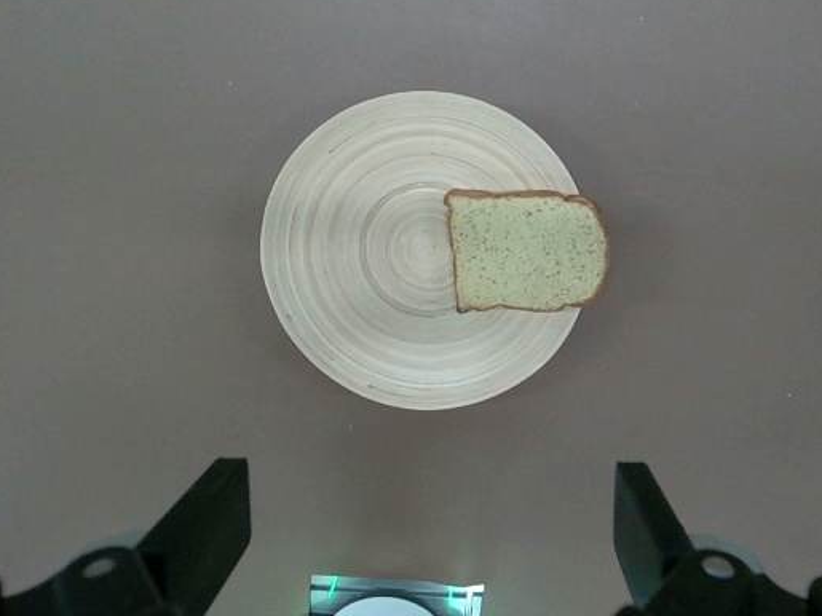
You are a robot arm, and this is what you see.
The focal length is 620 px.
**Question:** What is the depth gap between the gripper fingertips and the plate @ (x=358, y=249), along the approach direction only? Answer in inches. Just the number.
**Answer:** 16.7

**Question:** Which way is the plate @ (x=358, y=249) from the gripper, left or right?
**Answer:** left

